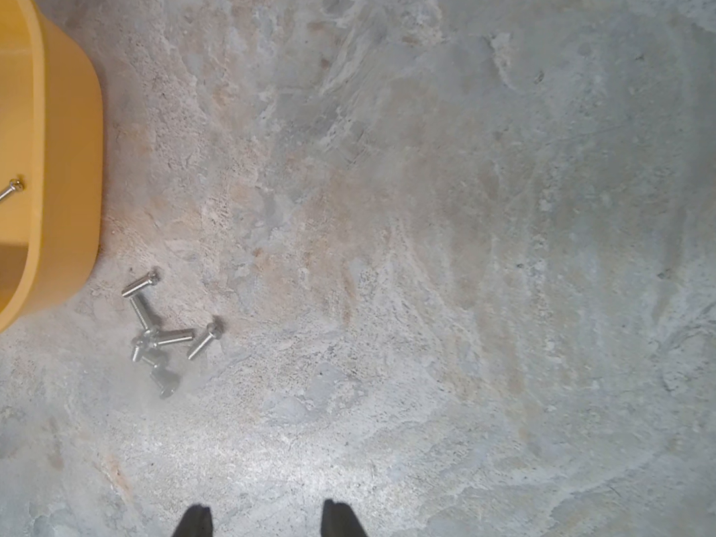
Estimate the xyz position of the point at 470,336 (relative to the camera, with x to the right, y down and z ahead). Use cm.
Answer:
(5.0, 3.1, 23.2)

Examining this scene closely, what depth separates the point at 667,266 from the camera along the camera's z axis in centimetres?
22.7

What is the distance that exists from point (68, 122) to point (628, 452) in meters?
0.292

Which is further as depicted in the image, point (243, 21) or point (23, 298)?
point (243, 21)

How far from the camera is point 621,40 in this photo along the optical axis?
222 millimetres

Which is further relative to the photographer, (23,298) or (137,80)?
(137,80)

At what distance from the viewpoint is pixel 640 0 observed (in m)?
0.221

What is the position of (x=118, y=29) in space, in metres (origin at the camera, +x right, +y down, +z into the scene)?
(-0.134, -0.125, 0.230)

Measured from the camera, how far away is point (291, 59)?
228 mm

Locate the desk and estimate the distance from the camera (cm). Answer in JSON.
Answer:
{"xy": [548, 258], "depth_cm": 22.8}

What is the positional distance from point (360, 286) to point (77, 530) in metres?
0.220

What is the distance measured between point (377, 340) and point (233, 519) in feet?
0.404

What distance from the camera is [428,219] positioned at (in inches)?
9.03

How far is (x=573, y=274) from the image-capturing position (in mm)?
228

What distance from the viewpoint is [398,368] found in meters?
0.234

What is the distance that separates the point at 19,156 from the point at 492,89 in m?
0.260

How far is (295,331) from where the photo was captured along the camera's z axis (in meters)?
0.235
